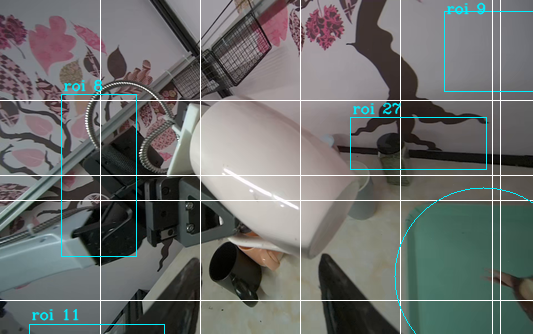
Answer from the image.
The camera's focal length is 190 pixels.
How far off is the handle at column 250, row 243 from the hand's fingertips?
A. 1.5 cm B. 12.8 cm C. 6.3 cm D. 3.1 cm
C.
